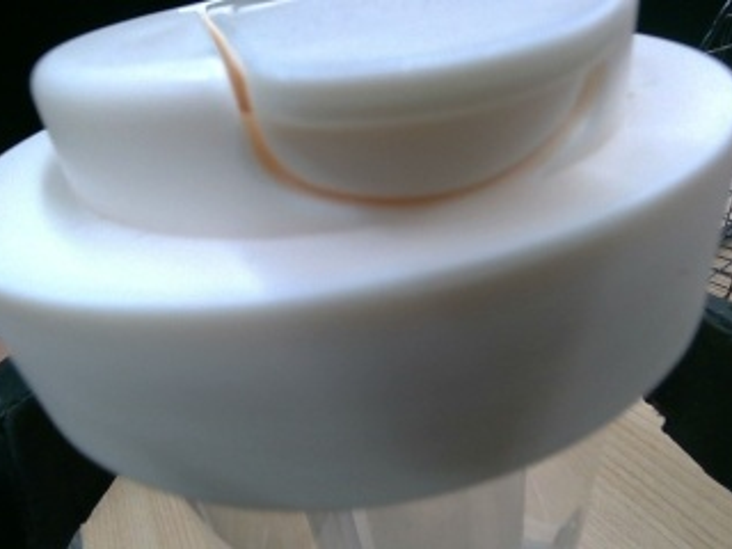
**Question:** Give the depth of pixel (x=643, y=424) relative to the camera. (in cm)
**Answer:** roughly 20.3 cm

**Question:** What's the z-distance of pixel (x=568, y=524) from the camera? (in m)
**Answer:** roughly 0.176 m

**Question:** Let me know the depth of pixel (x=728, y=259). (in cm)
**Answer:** roughly 28.1 cm

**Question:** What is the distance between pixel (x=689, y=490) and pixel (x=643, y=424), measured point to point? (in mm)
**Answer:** roughly 30 mm

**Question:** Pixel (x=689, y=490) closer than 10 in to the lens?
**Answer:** yes

